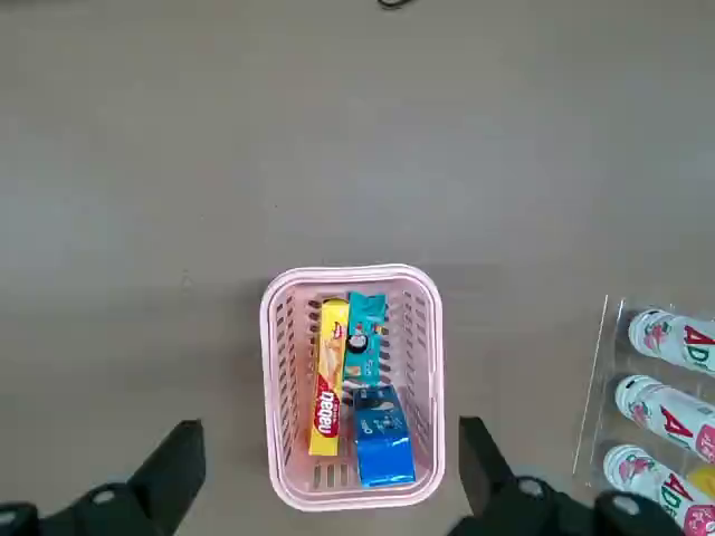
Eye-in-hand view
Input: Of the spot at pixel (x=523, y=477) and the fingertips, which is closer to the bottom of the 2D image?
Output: The spot at pixel (x=523, y=477) is nearer the bottom of the 2D image than the fingertips.
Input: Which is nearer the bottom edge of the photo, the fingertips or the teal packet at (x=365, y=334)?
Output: The fingertips are closer to the bottom edge than the teal packet at (x=365, y=334).
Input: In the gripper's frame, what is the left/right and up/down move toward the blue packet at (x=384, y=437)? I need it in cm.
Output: In gripper coordinates, pointing the fingers straight at the blue packet at (x=384, y=437) calls for a shift of 3.5 centimetres right and 16.2 centimetres down.
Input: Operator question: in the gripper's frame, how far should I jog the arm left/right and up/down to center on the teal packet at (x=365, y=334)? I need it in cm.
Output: The sideways and vertical offset from the gripper's axis to the teal packet at (x=365, y=334) is 1.6 centimetres right and 8.4 centimetres down.
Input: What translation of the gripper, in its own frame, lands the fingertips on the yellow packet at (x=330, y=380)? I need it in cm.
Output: It's 2.8 centimetres left, 12.4 centimetres down and 36.5 centimetres forward in the gripper's frame.
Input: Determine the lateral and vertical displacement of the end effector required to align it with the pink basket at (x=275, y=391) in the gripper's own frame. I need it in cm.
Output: The alignment correction needed for the pink basket at (x=275, y=391) in the gripper frame is 8.7 centimetres left and 12.0 centimetres down.
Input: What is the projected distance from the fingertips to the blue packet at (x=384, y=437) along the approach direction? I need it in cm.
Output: 29.5 centimetres from the fingertips.
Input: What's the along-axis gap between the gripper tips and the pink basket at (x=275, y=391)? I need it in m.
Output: Approximately 0.318 metres.
